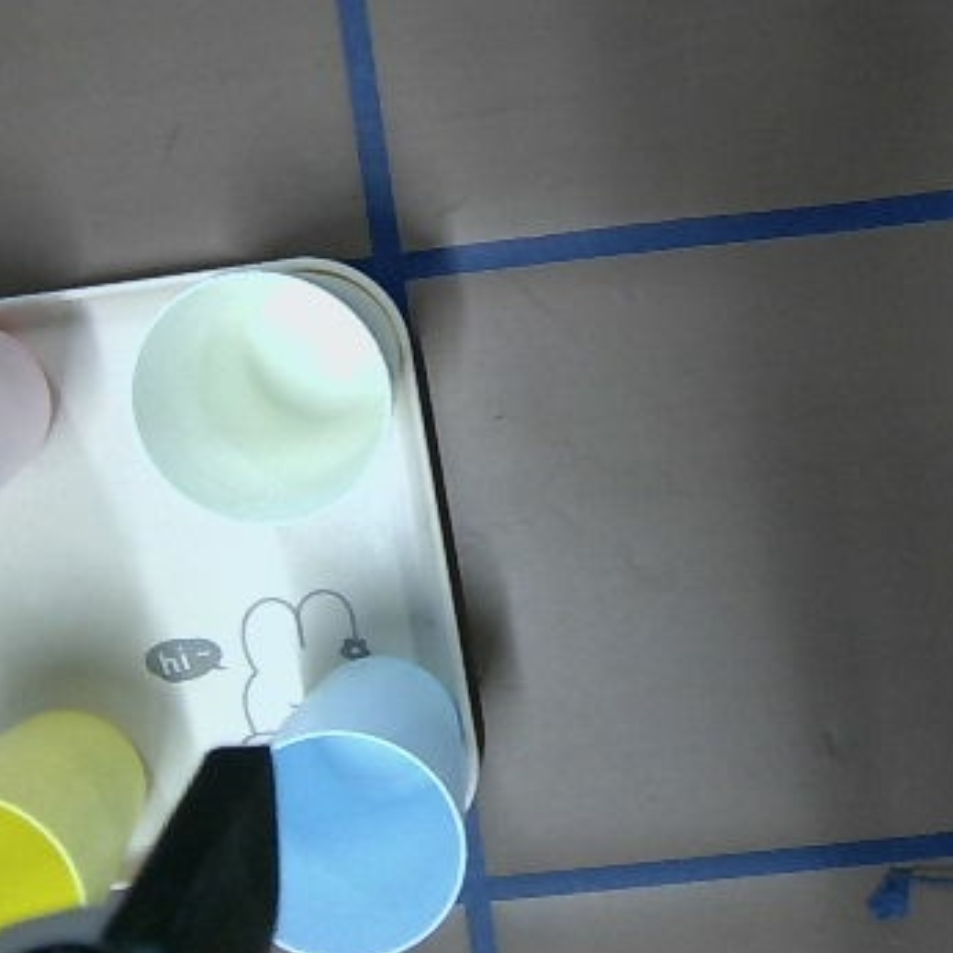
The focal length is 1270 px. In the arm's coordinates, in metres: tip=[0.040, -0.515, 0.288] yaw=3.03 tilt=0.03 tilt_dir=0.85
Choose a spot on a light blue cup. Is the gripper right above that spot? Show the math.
Light blue cup: at (403, 871)
Going straight down, the gripper lands at: (630, 364)
Gap right in the image ~ -0.078 m
Gap up in the image ~ -0.164 m
Image right, in the arm's axes = (cos(yaw), sin(yaw)) = (cos(3.03), sin(3.03)) = (-0.994, 0.111)
Image up, in the arm's axes = (-sin(yaw), cos(yaw)) = (-0.111, -0.994)
Move = gap right * image right + gap up * image up = -0.078 * (-0.994, 0.111) + (-0.164) * (-0.111, -0.994) = (0.096, 0.154) m
New position = tip + move = (0.040, -0.515) + (0.096, 0.154) = (0.136, -0.361) m
Length of the move = sqrt(0.096**2 + 0.154**2) = 0.181 m
Lined up (within 0.02 m)? 0.181 >= 0.02, so no
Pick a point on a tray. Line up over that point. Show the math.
Tray: at (92, 593)
Going straight down, the gripper lands at: (630, 364)
Gap right in the image ~ -0.196 m
Gap up in the image ~ -0.083 m
Image right, in the arm's axes = (cos(yaw), sin(yaw)) = (cos(3.03), sin(3.03)) = (-0.994, 0.111)
Image up, in the arm's axes = (-sin(yaw), cos(yaw)) = (-0.111, -0.994)
Move = gap right * image right + gap up * image up = -0.196 * (-0.994, 0.111) + (-0.083) * (-0.111, -0.994) = (0.204, 0.061) m
New position = tip + move = (0.040, -0.515) + (0.204, 0.061) = (0.244, -0.454) m
Length of the move = sqrt(0.204**2 + 0.061**2) = 0.213 m
Lined up before moving (within 0.02 m)? 0.213 >= 0.02, so no
